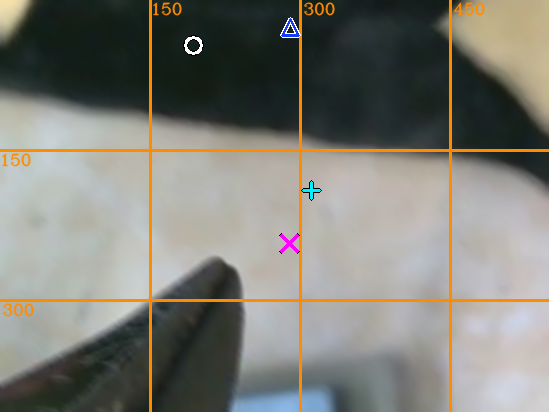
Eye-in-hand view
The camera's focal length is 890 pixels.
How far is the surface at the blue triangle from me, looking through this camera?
about 23.3cm
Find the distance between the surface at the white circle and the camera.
about 24.4cm
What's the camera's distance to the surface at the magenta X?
about 31.3cm
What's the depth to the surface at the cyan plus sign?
about 31.4cm
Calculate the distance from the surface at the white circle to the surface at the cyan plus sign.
about 8.7cm
